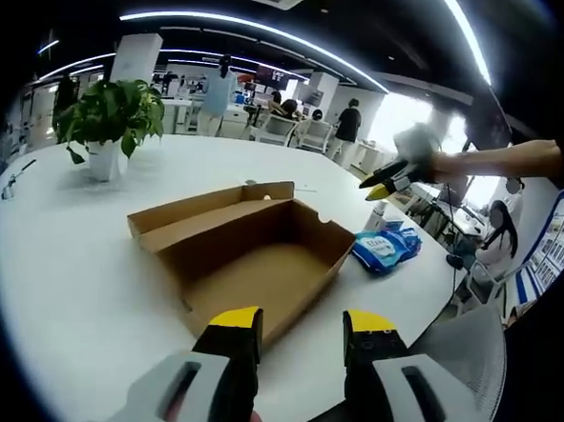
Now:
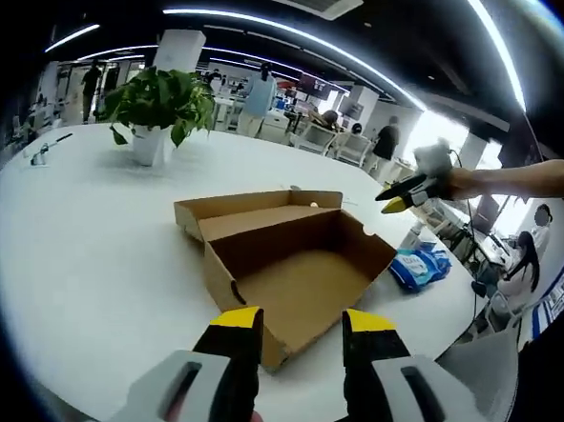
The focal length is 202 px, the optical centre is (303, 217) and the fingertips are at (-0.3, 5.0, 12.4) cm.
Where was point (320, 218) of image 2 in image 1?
[271, 211]
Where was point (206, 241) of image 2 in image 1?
[151, 252]
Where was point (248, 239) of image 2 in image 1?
[199, 243]
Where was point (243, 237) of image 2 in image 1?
[193, 242]
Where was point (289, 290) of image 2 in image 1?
[246, 289]
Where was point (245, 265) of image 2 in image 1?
[199, 269]
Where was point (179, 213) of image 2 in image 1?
[132, 226]
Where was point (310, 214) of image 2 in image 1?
[260, 208]
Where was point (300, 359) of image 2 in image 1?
[266, 357]
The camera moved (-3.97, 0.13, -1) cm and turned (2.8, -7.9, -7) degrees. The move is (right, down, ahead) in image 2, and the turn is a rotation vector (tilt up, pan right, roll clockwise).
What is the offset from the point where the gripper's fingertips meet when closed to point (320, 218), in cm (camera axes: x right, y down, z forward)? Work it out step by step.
Match in image 1: (271, 211)
Lens distortion: small
Without the rotation = (271, 211) rotated by (-2.8, 7.9, 7) degrees = (299, 219)
Disparity in x = 299 - 320 = -21 px
Pixels from centre = 299 - 303 = -4 px
Depth = (focal length × move right - pixels from centre × move ahead) / disparity = (202 × (-3.97) - (-4) × (-1)) / (-21) = (-801.94 - 4) / (-21) = -805.94 / (-21) = 38.4 cm
Right of the camera = (x - centre x) × depth / focal length = (320 - 303) × 38.4 / 202 = 3.2 cm
Down from the camera = (y - centre y) × depth / focal length = (218 - 217) × 38.4 / 202 = 0.2 cm
From the fingertips = (right, down, depth) - fingertips = (3.2, 0.2, 38.4) - (-0.3, 5.0, 12.4) = (3.5, -4.8, 26.0) cm
Between the fingers? no
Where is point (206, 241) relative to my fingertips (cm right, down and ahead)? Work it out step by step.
Match in image 1: (151, 252)
Lens distortion: too large to triangulate
Depth by eye ≈ 22.0 cm
Right of the camera ≈ -11.6 cm
Down from the camera ≈ 2.9 cm
From the fingertips = (right, down, depth) - fingertips = (-11.6, 2.9, 22.0) - (-0.3, 5.0, 12.4) = (-11.3, -2.1, 9.6) cm
Between the fingers? no
